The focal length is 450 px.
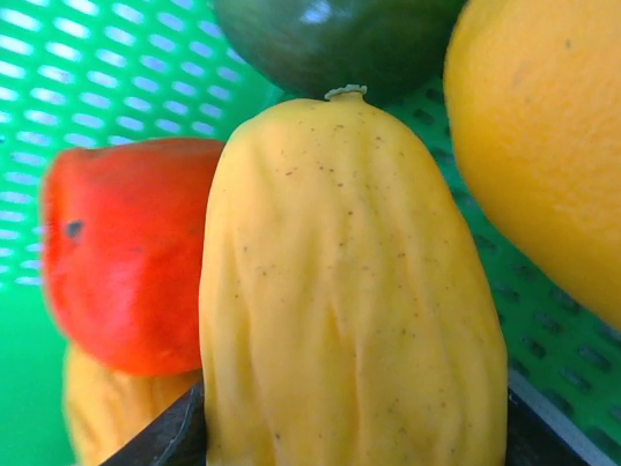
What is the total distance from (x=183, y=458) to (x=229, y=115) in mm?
127

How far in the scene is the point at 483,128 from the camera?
0.066 meters

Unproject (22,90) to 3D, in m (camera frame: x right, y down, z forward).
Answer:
(-0.085, -0.042, 0.136)

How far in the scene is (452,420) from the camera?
6.6 cm

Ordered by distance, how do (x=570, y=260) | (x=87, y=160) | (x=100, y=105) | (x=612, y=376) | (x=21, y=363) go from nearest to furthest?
(x=570, y=260), (x=612, y=376), (x=87, y=160), (x=100, y=105), (x=21, y=363)

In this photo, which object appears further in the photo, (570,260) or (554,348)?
(554,348)

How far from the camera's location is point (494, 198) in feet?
0.231

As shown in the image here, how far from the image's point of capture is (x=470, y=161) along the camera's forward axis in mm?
73

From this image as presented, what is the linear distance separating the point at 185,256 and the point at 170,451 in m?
0.054

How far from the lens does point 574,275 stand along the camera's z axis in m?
0.063

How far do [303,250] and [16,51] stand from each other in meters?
0.114

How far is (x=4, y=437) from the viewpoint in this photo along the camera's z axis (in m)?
0.160

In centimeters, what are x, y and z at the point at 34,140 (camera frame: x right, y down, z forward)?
(-8.6, -2.9, 14.4)

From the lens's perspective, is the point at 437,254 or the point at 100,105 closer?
the point at 437,254

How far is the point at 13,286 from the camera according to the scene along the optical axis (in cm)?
16.7

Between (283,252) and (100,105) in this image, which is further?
(100,105)

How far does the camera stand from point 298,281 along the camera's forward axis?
72 millimetres

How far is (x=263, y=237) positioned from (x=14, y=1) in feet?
0.353

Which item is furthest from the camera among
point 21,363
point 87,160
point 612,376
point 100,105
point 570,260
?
point 21,363

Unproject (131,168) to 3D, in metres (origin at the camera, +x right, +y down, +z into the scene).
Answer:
(-0.046, -0.017, 0.118)

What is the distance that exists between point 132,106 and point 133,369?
0.277 ft

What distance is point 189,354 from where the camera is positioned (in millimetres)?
122

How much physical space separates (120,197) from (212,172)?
0.075 feet
